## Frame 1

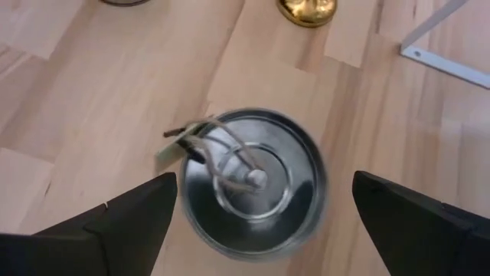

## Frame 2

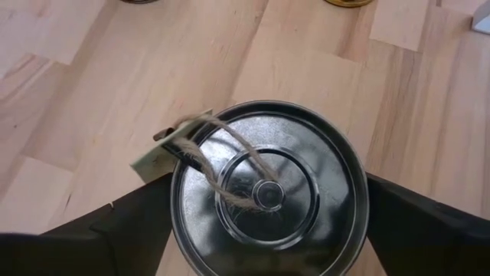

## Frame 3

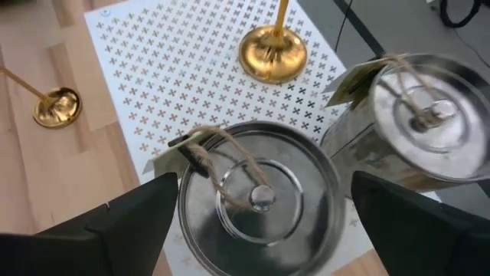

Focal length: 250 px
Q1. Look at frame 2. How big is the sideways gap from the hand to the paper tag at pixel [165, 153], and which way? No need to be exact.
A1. 0.04 metres to the left

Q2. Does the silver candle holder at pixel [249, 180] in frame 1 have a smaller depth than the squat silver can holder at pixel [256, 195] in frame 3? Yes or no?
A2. no

